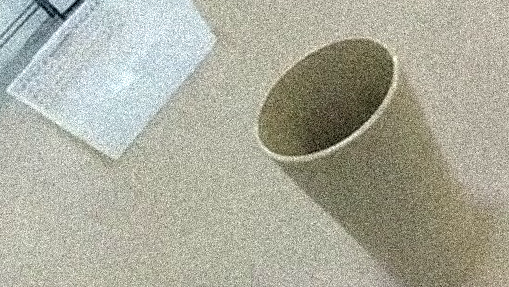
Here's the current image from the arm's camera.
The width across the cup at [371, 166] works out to 2.8 in.
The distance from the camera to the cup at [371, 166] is 12.9 in.
